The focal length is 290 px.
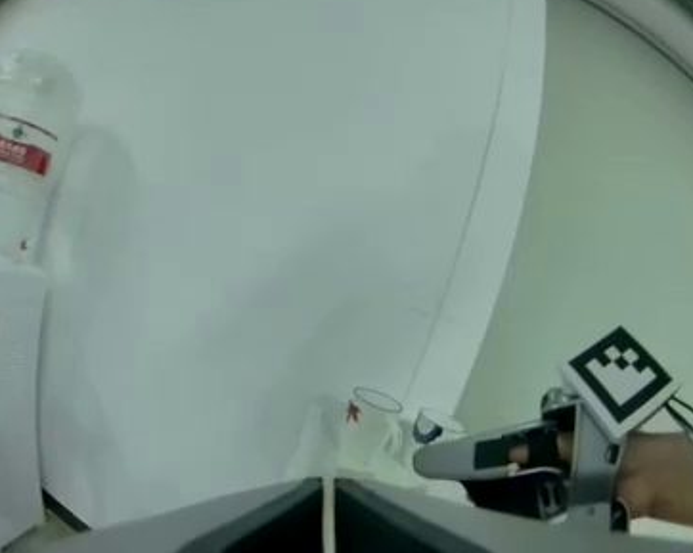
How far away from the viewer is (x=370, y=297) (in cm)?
51.4

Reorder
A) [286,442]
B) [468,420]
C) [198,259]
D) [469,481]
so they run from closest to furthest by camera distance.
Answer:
[469,481] < [286,442] < [198,259] < [468,420]

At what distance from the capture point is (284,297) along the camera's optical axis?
52.4cm

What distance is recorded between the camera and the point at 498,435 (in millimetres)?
165

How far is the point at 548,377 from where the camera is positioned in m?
0.619

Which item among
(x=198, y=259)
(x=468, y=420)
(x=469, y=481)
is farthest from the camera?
(x=468, y=420)

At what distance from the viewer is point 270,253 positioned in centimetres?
53.7

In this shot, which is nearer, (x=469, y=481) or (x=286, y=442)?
(x=469, y=481)

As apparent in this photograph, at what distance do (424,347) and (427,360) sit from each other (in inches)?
0.99

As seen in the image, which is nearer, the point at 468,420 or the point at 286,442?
the point at 286,442

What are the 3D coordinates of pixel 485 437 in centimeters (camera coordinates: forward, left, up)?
(16.9, -9.9, -10.7)

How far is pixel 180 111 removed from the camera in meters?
0.599

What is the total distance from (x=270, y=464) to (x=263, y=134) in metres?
0.670

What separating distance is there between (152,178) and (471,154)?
673mm

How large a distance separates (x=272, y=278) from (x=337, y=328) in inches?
6.02

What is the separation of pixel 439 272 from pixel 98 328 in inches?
29.95

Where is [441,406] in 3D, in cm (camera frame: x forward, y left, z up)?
(47.7, -17.7, -23.2)

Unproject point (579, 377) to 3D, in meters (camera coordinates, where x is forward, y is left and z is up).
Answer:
(0.148, -0.148, -0.057)

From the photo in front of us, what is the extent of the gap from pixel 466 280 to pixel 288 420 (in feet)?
1.384

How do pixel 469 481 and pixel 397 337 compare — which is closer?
pixel 469 481

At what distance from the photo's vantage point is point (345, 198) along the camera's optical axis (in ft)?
1.777

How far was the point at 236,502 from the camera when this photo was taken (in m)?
0.069

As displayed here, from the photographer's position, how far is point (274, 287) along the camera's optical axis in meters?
0.527
